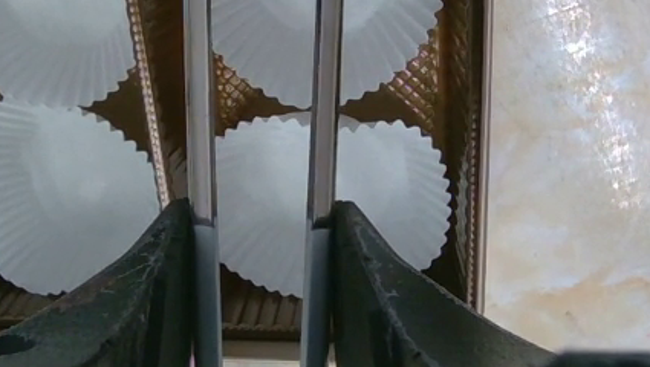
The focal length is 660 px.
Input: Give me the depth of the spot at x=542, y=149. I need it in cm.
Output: Depth: 24.1 cm.
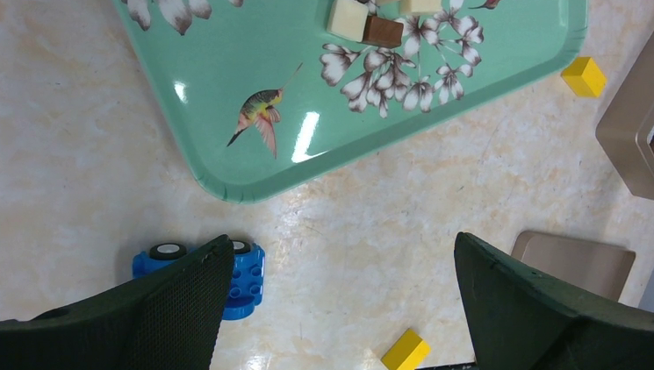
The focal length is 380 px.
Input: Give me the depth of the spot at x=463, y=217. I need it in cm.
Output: Depth: 42.7 cm.
